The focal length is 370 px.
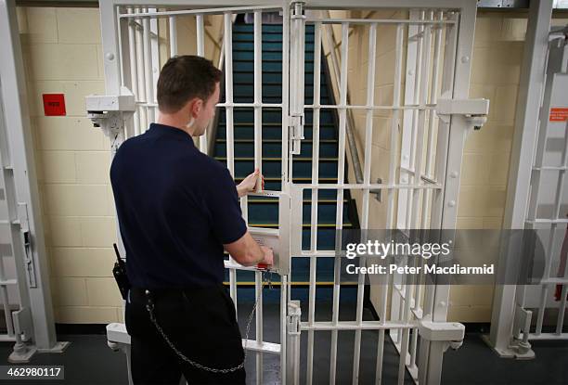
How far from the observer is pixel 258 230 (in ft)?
5.30

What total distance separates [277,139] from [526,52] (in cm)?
218

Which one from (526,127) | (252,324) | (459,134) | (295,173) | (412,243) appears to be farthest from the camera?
(295,173)

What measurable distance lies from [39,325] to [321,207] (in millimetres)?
2233

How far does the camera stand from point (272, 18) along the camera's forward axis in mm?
6238

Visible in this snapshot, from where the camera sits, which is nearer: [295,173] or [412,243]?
[412,243]

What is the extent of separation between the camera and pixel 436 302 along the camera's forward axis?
177 cm

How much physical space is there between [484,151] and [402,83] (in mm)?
741

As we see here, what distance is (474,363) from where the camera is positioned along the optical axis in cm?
244

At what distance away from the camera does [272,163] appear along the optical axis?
3539 millimetres

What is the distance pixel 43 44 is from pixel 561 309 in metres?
3.85

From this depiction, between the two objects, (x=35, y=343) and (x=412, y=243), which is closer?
(x=412, y=243)

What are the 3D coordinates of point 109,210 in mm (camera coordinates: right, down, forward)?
(-1209, 123, 2584)

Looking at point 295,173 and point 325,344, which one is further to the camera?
point 295,173

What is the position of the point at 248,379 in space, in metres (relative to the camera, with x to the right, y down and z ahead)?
(-0.21, 1.12, 2.22)

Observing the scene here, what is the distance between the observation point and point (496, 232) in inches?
102

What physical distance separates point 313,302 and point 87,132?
1851mm

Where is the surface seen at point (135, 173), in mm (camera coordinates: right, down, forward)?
(-474, -59, 1191)

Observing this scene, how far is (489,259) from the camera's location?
8.52 feet

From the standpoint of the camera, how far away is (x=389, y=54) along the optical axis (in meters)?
2.58

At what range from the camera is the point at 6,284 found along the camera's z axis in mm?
2398

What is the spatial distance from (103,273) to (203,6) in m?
2.00

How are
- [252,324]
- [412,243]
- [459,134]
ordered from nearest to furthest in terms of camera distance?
[459,134] → [412,243] → [252,324]
